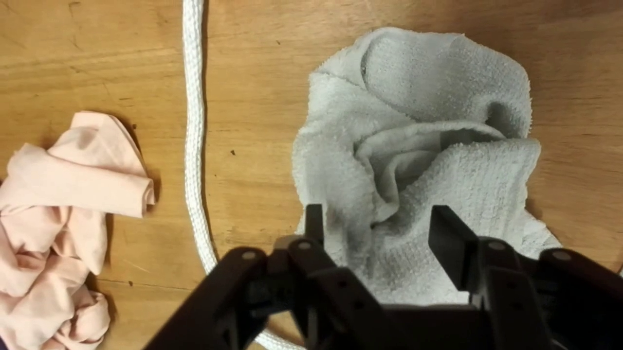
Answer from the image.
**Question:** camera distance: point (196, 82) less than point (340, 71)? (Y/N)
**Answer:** N

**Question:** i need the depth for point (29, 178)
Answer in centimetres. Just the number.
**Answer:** 30.7

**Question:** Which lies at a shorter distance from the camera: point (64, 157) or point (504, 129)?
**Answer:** point (504, 129)

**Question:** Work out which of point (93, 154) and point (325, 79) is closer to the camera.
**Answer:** point (325, 79)

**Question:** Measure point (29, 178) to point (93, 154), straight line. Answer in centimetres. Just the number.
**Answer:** 6.7

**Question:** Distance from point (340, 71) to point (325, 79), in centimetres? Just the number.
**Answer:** 1.3

